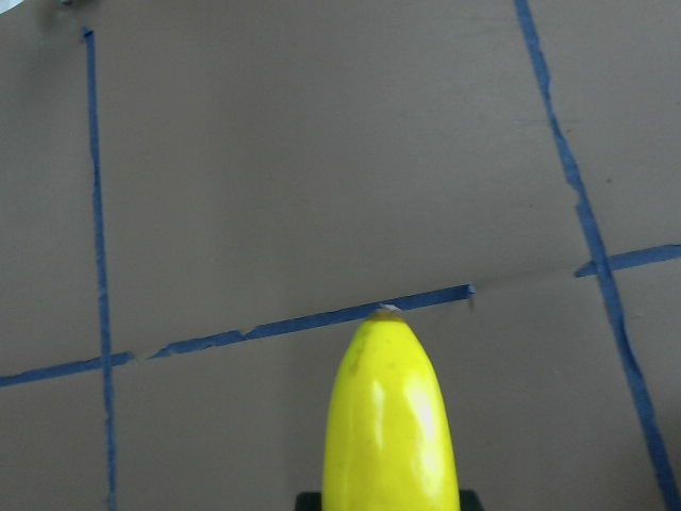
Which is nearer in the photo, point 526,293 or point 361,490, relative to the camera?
point 361,490

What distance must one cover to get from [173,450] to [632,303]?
1.181ft

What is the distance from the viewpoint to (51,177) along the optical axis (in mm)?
495

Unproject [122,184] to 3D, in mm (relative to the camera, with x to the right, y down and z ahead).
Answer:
(-208, -66, 467)

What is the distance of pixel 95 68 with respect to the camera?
0.505 m

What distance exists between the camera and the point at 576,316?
13.06 inches

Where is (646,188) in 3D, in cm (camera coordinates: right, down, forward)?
(20.7, -4.4, 33.3)

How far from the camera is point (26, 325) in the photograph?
0.470 metres

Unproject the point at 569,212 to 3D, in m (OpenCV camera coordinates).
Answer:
(0.160, -0.029, 0.345)

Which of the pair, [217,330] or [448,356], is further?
[217,330]

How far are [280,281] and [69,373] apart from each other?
0.218 meters

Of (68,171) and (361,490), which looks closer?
(361,490)

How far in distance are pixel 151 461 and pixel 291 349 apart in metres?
0.152

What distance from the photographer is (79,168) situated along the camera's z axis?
48.6cm

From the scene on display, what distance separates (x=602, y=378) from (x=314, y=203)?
24.3 cm

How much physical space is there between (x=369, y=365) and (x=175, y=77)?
41.4cm

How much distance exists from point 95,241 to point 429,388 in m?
0.408

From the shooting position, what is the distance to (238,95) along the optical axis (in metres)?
0.447

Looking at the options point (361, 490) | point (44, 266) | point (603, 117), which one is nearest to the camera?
point (361, 490)

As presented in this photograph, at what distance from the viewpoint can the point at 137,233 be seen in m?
0.451

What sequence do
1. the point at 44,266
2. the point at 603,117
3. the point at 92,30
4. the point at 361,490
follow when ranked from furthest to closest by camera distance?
the point at 92,30 → the point at 44,266 → the point at 603,117 → the point at 361,490

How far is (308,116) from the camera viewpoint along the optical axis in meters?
0.421

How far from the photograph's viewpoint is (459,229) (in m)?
0.365
